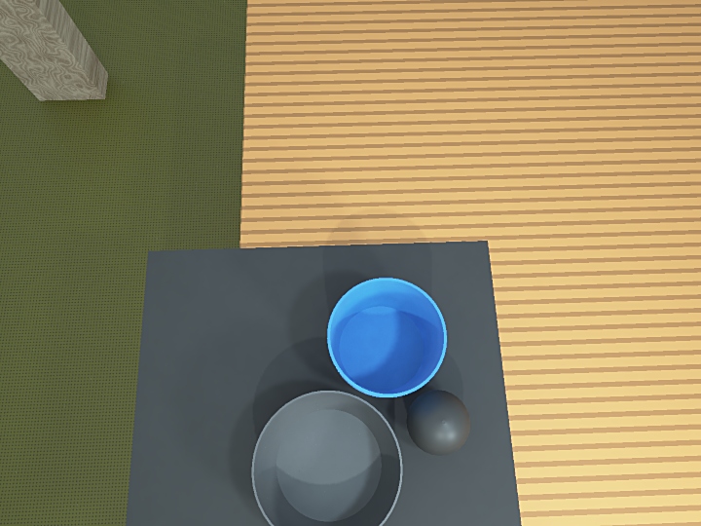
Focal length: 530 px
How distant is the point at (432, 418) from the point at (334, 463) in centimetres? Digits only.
13.3
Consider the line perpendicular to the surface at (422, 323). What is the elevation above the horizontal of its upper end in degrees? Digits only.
9
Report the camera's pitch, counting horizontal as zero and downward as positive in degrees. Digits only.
73
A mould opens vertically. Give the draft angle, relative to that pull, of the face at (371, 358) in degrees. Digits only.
90
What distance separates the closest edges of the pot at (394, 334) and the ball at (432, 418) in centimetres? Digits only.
1.1
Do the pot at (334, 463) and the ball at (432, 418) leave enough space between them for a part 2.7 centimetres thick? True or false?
False.
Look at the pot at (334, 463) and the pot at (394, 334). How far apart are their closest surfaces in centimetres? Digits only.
0.6
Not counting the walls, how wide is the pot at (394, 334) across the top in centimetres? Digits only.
12.1
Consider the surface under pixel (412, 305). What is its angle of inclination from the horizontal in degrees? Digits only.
83
